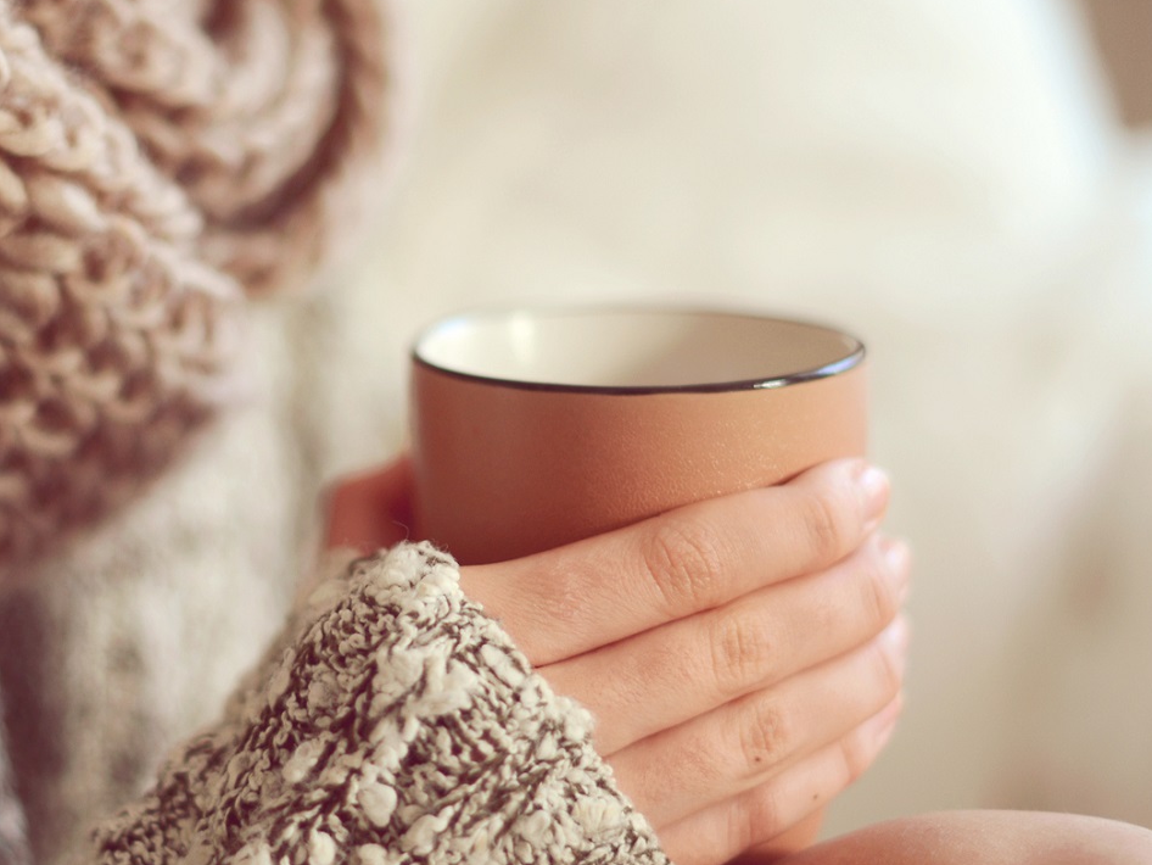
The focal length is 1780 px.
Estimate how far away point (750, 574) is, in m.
0.320
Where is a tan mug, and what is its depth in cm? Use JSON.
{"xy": [619, 418], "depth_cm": 31.2}
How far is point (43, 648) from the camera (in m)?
0.456
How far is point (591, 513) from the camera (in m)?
0.323
